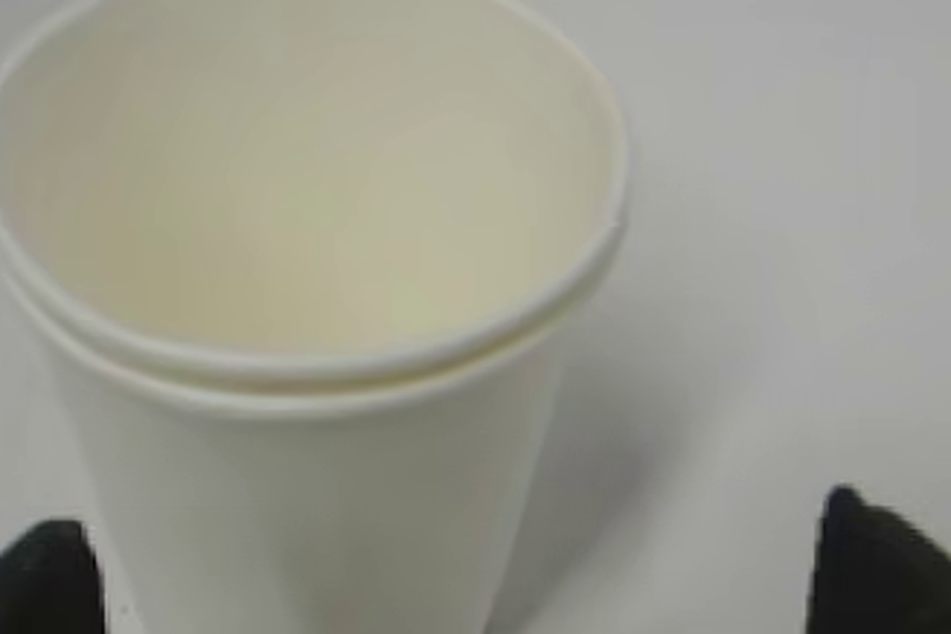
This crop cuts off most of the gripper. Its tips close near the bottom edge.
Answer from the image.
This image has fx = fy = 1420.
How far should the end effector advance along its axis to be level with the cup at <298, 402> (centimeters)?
1.7 cm
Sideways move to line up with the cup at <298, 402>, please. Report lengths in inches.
left 0.6 in
